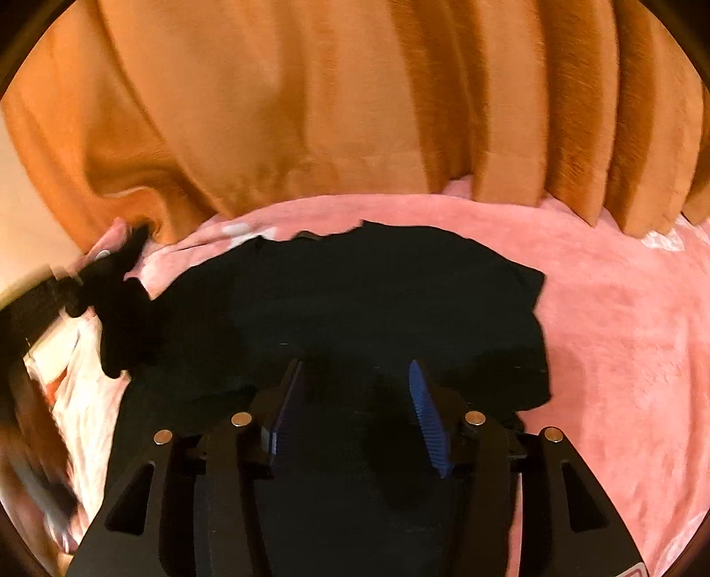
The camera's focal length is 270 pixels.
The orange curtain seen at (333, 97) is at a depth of 8.6 inches.
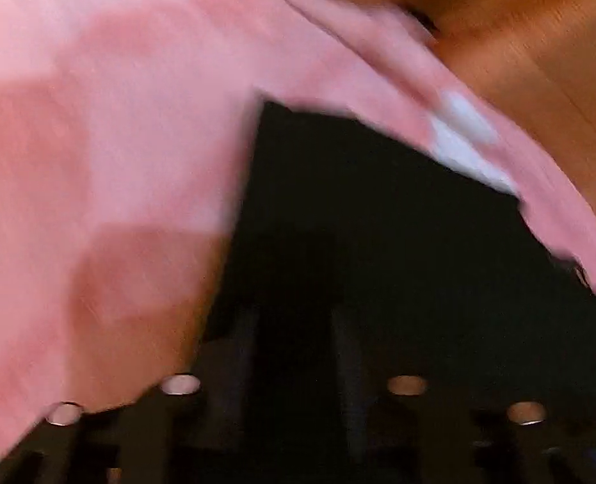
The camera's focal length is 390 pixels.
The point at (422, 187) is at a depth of 7.0 inches.
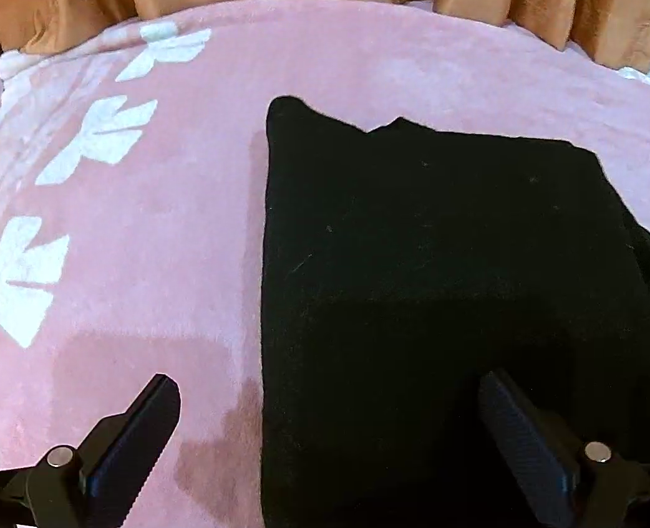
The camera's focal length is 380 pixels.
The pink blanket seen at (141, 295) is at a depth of 7.3 inches.
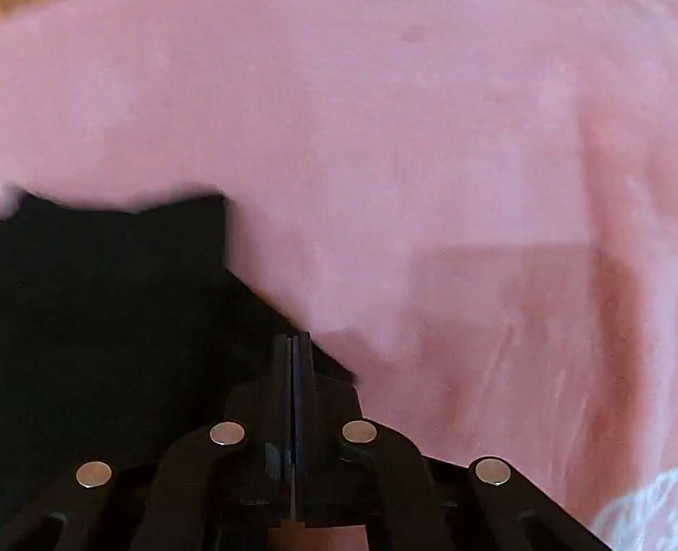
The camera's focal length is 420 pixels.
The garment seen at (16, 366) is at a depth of 7.0 inches.
